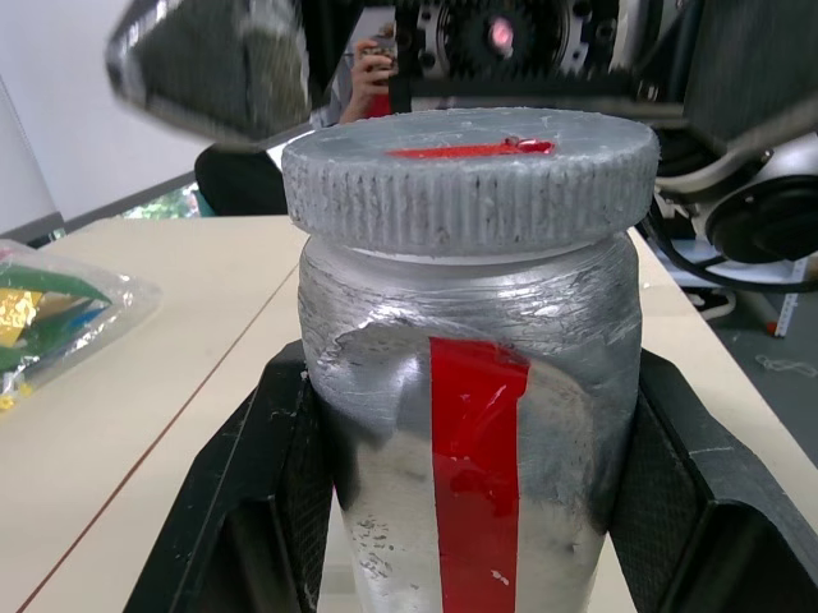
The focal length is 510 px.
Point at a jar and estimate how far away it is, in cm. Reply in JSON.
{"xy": [468, 434], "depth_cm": 6.2}
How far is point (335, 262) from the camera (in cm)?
6.3
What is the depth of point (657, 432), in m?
0.065
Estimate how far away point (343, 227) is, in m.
0.058
